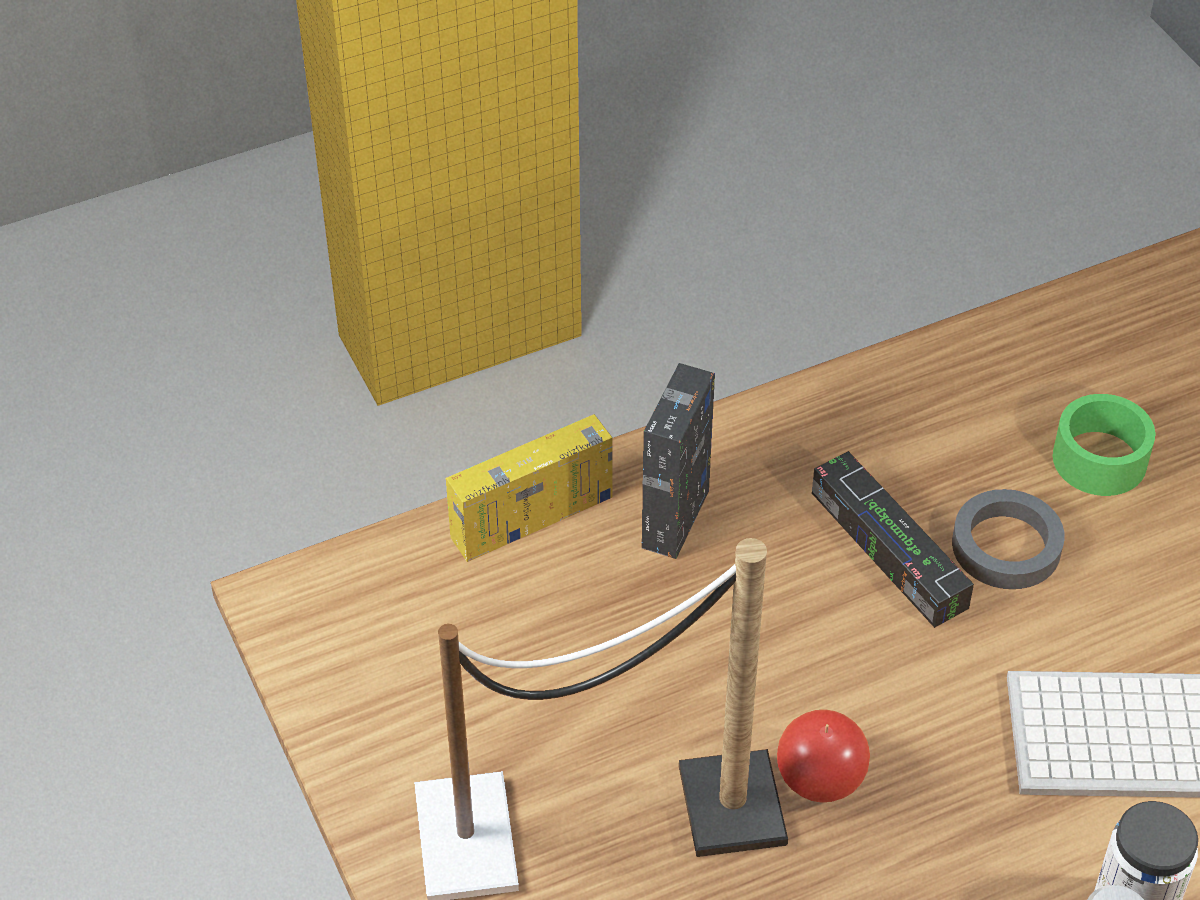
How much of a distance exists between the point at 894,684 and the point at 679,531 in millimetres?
256

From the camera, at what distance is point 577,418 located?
3.69 m

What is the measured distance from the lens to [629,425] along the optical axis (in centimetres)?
367.5

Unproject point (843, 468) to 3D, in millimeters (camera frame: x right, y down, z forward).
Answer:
(242, 18, 2324)

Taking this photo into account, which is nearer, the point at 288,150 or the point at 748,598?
the point at 748,598

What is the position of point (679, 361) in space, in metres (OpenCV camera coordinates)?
(0.128, -0.143, 3.764)

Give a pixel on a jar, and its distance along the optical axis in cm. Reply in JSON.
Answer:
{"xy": [1151, 852], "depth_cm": 192.7}

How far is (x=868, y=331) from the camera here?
12.489ft

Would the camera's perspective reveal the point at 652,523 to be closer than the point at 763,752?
No

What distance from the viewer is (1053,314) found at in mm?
2519

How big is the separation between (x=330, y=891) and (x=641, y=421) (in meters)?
0.94

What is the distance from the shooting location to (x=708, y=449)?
229.6 centimetres

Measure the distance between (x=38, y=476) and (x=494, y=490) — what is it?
1.57m

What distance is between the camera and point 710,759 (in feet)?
6.99

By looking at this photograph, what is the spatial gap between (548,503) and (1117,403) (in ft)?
1.93

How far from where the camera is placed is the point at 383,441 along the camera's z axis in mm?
3655

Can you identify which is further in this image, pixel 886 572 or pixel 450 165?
pixel 450 165

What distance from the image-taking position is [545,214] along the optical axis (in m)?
3.56
